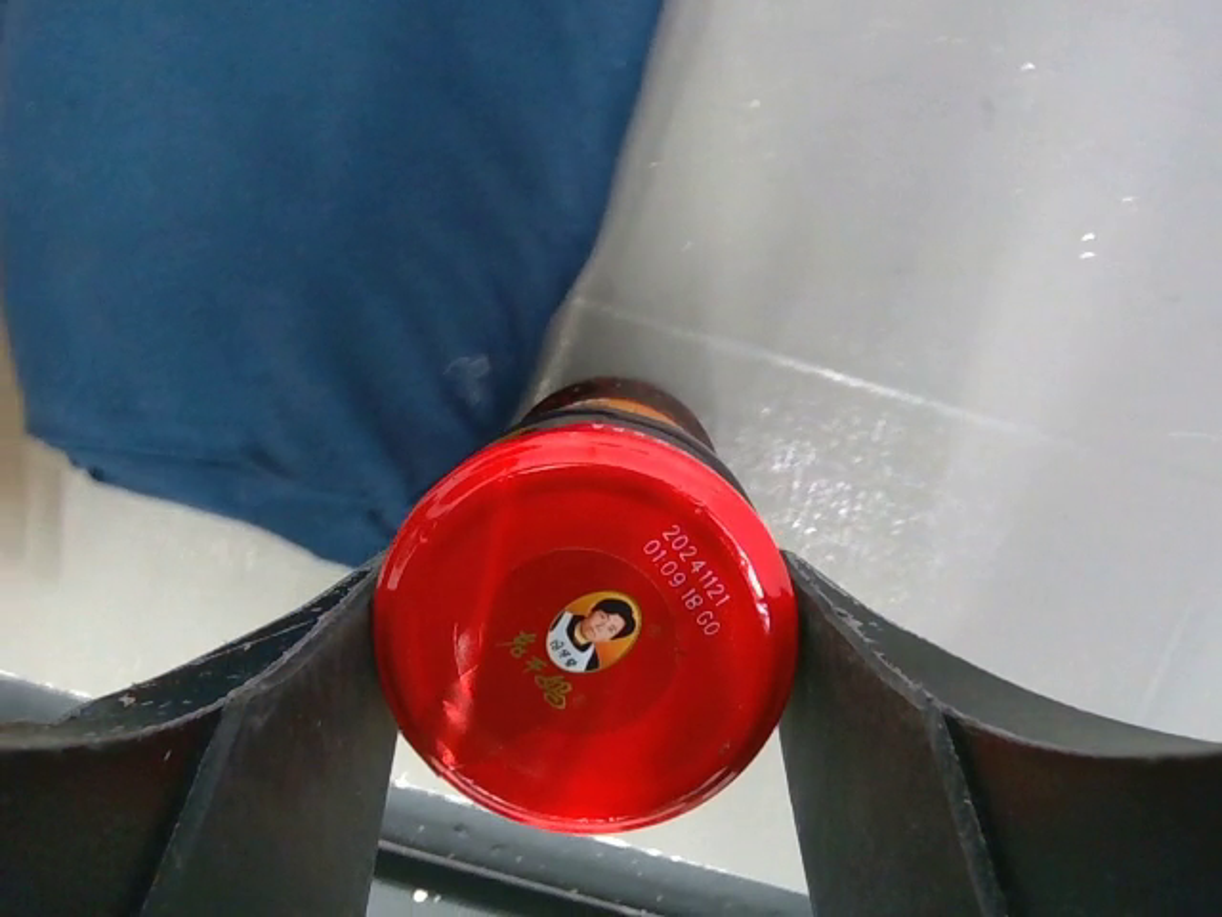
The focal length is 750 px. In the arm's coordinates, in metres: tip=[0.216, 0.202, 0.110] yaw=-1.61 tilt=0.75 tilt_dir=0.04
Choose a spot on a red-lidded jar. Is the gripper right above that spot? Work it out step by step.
Red-lidded jar: pixel (587, 619)
Spot straight below the gripper: (592, 566)
Gap right in the picture ≈ 0.002 m
Gap up in the picture ≈ 0.001 m
Picture right, in the arm's axes = (cos(yaw), sin(yaw)) = (cos(-1.61), sin(-1.61)) = (-0.039, -0.999)
Picture up, in the arm's axes = (-sin(yaw), cos(yaw)) = (0.999, -0.039)
Move = gap right * picture right + gap up * picture up = 0.002 * (-0.039, -0.999) + 0.001 * (0.999, -0.039) = (0.001, -0.002) m
Target = tip + move = (0.216, 0.202) + (0.001, -0.002) = (0.217, 0.200) m
Length of the move = sqrt(0.001^2 + (-0.002)^2) = 0.002 m
Lined up (within 0.02 m)? 0.002 < 0.02, so yes
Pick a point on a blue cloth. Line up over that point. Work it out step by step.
Blue cloth: pixel (302, 220)
Spot straight below the gripper: (592, 566)
Gap right in the picture ≈ -0.078 m
Gap up in the picture ≈ 0.076 m
Picture right, in the arm's axes = (cos(yaw), sin(yaw)) = (cos(-1.61), sin(-1.61)) = (-0.039, -0.999)
Picture up, in the arm's axes = (-sin(yaw), cos(yaw)) = (0.999, -0.039)
Move = gap right * picture right + gap up * picture up = -0.078 * (-0.039, -0.999) + 0.076 * (0.999, -0.039) = (0.079, 0.075) m
Target = tip + move = (0.216, 0.202) + (0.079, 0.075) = (0.295, 0.277) m
Length of the move = sqrt(0.079^2 + 0.075^2) = 0.109 m
Lined up to begin with (within 0.02 m)? 0.109 >= 0.02, so no
